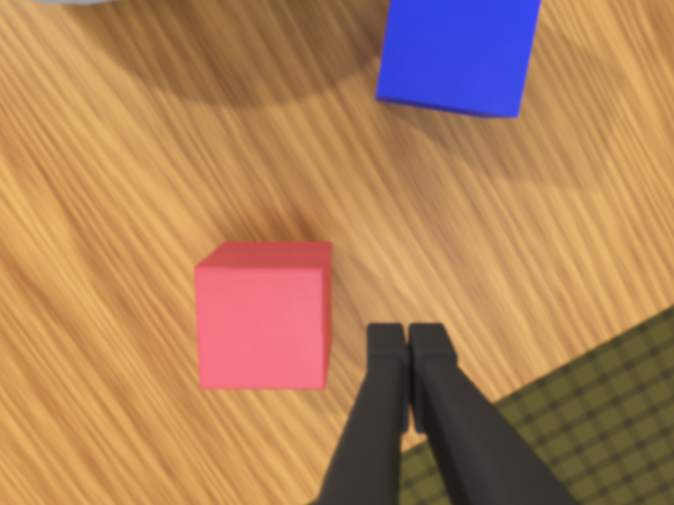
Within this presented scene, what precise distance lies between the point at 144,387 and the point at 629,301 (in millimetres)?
225

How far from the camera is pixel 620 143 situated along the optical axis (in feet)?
0.749

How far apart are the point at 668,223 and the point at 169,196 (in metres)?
0.219

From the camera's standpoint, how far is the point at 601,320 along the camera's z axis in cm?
24.7

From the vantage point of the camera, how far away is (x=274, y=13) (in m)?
0.223

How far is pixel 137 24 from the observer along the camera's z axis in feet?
0.745

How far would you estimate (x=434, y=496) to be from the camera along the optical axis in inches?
40.40

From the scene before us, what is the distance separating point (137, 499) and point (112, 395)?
54mm

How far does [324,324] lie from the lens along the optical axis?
20.4 cm

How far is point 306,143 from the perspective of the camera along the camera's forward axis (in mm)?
235

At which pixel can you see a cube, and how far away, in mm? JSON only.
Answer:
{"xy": [459, 33], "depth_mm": 176}

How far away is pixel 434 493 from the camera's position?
1.025 m

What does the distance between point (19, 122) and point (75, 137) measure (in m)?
0.024

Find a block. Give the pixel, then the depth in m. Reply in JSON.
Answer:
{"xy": [265, 315], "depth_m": 0.204}

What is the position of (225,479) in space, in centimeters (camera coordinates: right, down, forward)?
(-5.2, 10.7, 27.4)

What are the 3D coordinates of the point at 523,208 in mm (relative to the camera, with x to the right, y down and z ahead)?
(82, -19, 237)
